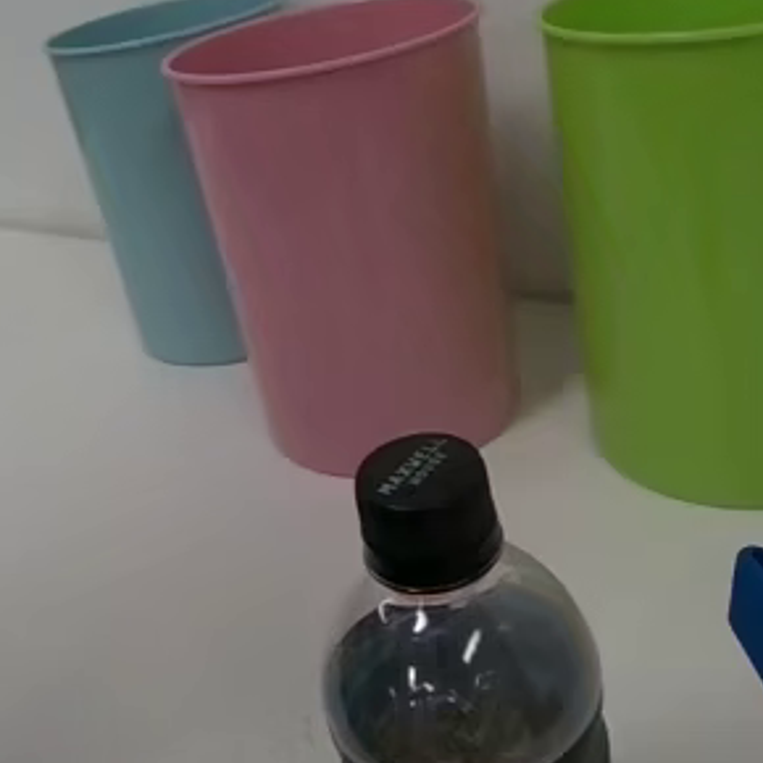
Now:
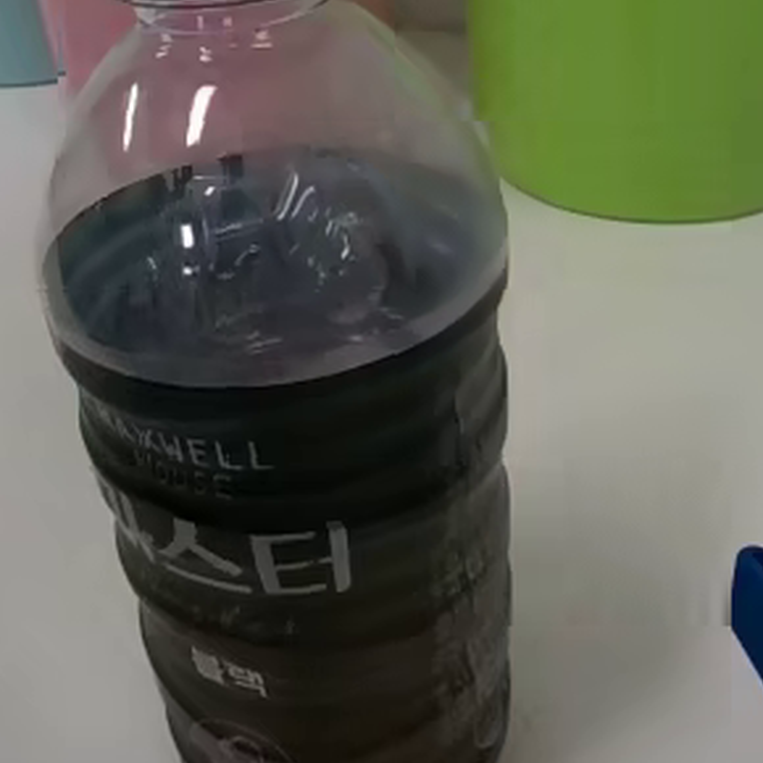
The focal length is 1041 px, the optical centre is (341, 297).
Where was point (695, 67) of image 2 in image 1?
out of view
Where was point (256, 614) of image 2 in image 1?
out of view
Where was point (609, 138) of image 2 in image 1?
[702, 448]
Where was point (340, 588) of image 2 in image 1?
out of view
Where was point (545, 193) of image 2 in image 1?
[654, 485]
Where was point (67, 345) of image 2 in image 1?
[348, 756]
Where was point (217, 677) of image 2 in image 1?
out of view
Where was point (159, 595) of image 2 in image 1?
out of view
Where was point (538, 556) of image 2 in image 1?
out of view
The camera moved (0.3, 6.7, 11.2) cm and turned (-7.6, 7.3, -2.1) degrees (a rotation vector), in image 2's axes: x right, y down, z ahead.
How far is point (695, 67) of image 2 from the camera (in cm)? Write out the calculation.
In image 1: out of view, so can't triangulate
Estimated depth ≈ 35.1 cm
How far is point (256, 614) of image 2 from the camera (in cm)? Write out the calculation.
In image 1: out of view, so can't triangulate
Estimated depth ≈ 15.1 cm
